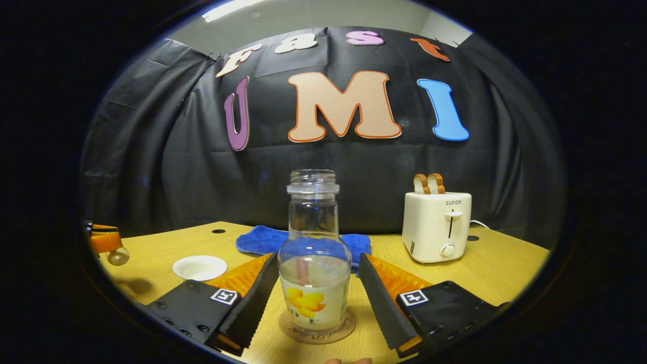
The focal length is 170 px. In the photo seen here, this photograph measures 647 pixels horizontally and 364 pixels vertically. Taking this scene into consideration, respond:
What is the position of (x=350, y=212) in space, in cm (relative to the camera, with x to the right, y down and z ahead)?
(9.3, 11.6, 53.9)

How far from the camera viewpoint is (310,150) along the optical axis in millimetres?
557

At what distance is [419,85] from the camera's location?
46.0 centimetres

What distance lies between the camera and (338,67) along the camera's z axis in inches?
20.55

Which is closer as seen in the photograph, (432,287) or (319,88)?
(432,287)

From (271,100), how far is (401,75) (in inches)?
21.75

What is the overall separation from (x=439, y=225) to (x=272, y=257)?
31.3 cm

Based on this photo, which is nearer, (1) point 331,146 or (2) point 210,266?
(2) point 210,266

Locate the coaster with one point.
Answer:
[318, 337]

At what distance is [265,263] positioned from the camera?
11.7cm

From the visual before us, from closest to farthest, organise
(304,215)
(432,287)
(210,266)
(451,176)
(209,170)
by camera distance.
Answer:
(432,287), (304,215), (210,266), (451,176), (209,170)

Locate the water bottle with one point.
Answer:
(314, 253)

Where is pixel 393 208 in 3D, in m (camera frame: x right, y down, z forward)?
(0.234, 0.100, 0.506)

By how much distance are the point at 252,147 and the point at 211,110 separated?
1.566 ft

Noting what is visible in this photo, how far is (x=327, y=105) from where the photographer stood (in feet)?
1.74

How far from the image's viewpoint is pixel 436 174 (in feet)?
1.18

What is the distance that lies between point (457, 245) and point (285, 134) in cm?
65.2

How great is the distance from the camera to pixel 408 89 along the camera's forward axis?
0.47 metres

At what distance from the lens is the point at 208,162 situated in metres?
0.69
